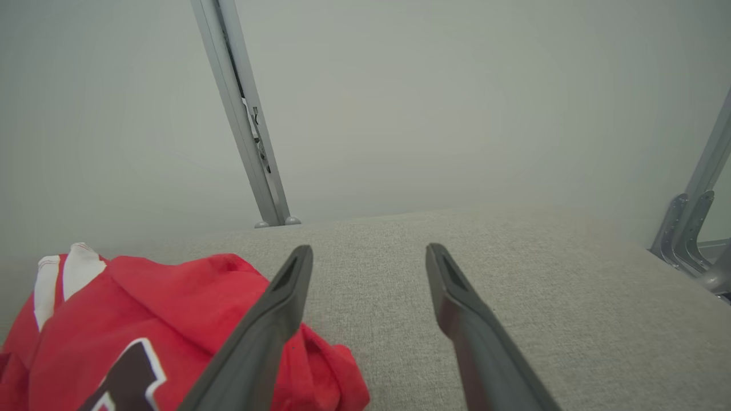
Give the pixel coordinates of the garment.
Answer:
(132,319)

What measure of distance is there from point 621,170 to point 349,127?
0.628 meters

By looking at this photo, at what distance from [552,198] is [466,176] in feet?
0.716

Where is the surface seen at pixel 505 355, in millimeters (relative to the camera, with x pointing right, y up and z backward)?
(31, -28, -62)

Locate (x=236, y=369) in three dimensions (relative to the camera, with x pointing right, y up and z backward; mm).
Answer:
(-27, -30, -60)

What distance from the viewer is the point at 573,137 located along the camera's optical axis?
1.934ft

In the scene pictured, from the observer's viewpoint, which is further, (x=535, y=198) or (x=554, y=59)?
(x=535, y=198)

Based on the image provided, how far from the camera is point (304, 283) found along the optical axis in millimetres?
92

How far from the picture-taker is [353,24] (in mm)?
506

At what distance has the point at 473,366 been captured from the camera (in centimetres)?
6.4

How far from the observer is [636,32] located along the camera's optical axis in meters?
0.487

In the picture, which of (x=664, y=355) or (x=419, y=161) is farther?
(x=419, y=161)

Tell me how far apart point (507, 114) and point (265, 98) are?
19.72 inches

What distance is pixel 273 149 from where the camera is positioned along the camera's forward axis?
62.6 cm

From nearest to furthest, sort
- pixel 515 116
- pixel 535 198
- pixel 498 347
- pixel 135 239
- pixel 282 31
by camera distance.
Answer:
pixel 498 347 → pixel 282 31 → pixel 515 116 → pixel 535 198 → pixel 135 239

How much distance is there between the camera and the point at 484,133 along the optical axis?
59.5 centimetres

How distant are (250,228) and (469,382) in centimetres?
72.0

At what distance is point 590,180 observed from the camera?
2.084 ft
